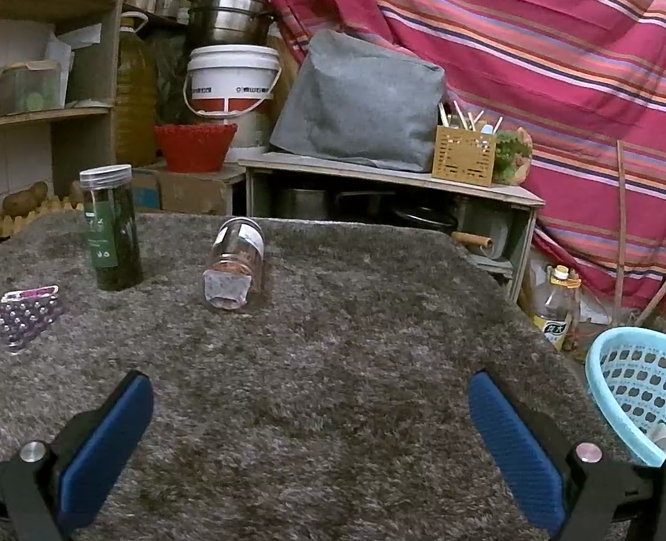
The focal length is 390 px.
the table at pixel (x=339, y=448) depth from viewpoint (centimeters): 21.2
greater camera distance (the spot at pixel (x=74, y=9), the spot at pixel (x=280, y=237)): spot at pixel (x=74, y=9)
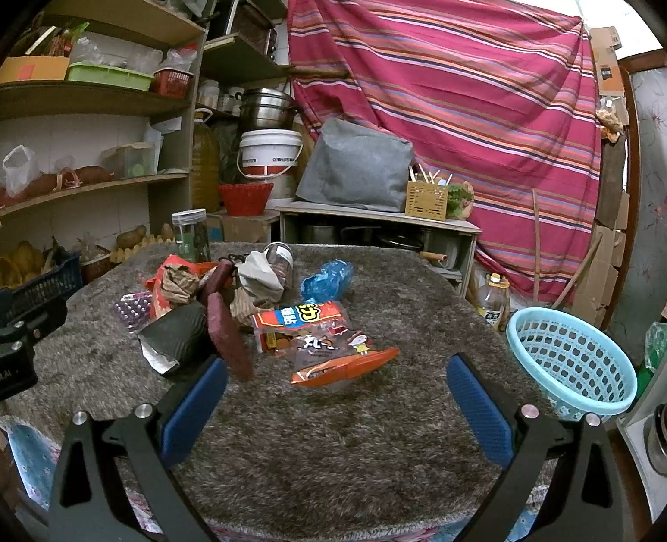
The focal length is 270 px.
the maroon packet at pixel (x=226, y=335) depth from viewpoint (centimeters): 20.2
greater camera distance (the red snack bag at pixel (x=305, y=318), the spot at pixel (x=489, y=269)): spot at pixel (x=489, y=269)
